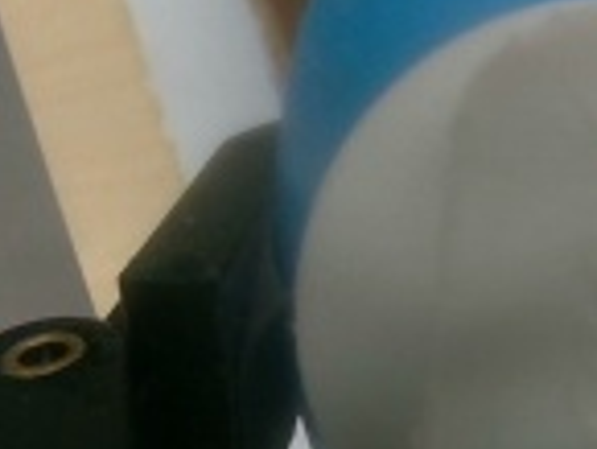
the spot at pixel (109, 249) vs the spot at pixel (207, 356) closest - the spot at pixel (207, 356)
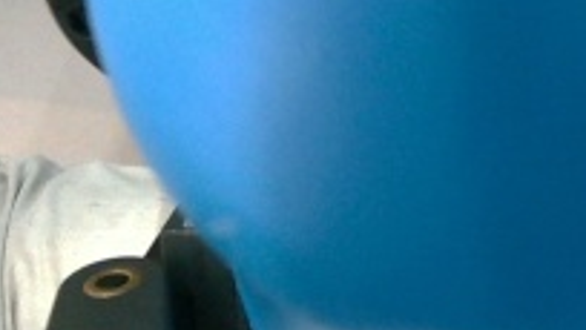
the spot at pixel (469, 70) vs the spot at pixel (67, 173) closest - the spot at pixel (469, 70)
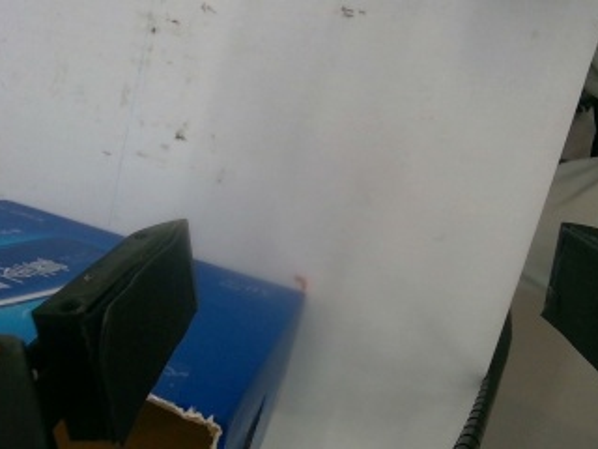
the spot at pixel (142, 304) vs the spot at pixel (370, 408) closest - the spot at pixel (142, 304)
